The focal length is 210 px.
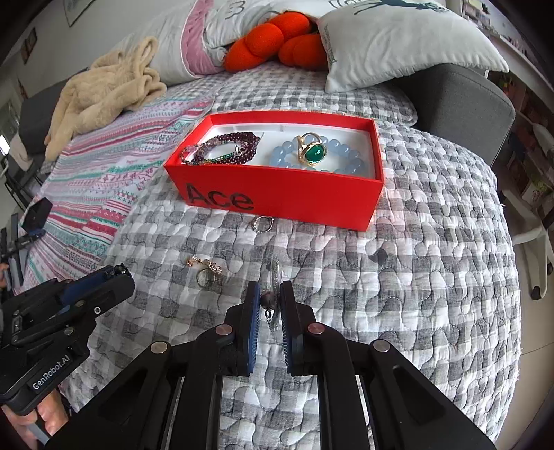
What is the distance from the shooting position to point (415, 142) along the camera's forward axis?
0.223m

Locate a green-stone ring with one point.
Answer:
[313,152]

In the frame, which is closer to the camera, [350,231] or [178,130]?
[350,231]

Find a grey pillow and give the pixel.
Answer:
[398,37]

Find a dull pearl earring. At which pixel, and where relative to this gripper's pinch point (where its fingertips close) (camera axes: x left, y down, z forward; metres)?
(268,299), offset (0.002, 0.001, -0.012)

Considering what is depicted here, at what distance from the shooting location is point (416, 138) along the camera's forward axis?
0.229m

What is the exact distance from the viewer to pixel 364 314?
5.21 inches

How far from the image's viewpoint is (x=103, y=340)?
0.444 ft

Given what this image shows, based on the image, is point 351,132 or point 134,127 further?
point 134,127

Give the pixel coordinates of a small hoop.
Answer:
(262, 223)

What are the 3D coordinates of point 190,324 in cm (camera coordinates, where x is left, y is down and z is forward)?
(6.1, 6.9, 14.4)

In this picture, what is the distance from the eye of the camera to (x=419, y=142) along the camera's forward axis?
0.225 m

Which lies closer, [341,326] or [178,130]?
[341,326]

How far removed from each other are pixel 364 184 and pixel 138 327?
0.206 metres

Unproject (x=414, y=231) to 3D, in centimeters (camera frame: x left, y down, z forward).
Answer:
(-12.8, -0.2, 15.8)

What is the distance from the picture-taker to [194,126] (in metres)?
0.346

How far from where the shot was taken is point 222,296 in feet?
0.508

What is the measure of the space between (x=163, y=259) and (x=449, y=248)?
26.4 cm

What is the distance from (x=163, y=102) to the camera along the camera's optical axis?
1.687ft

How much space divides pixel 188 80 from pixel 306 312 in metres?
0.906

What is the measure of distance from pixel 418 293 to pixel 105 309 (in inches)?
8.90

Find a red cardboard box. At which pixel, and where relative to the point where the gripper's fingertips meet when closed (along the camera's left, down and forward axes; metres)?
[277,193], offset (-0.004, -0.067, 0.031)
